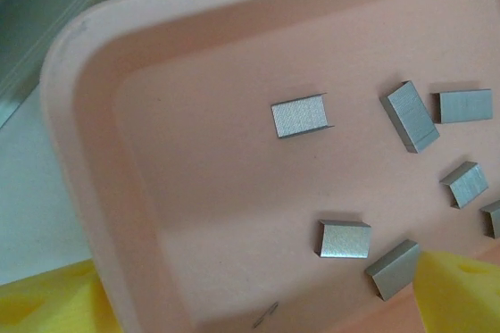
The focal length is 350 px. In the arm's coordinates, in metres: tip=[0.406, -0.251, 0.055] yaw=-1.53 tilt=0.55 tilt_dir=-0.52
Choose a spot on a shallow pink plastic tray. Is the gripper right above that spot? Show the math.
Shallow pink plastic tray: pixel (201, 207)
Going straight down, the gripper lands at: (244, 237)
Gap right in the picture ≈ -0.016 m
Gap up in the picture ≈ 0.012 m
Picture right, in the arm's axes = (cos(yaw), sin(yaw)) = (cos(-1.53), sin(-1.53)) = (0.041, -0.999)
Picture up, in the arm's axes = (-sin(yaw), cos(yaw)) = (0.999, 0.041)
Move = gap right × picture right + gap up × picture up = -0.016 × (0.041, -0.999) + 0.012 × (0.999, 0.041) = (0.011, 0.016) m
Goal = tip + move = (0.406, -0.251) + (0.011, 0.016) = (0.417, -0.235) m
Length of the move = √(0.011² + 0.016²) = 0.019 m
Lined up (within 0.02 m)? 0.019 < 0.02, so yes
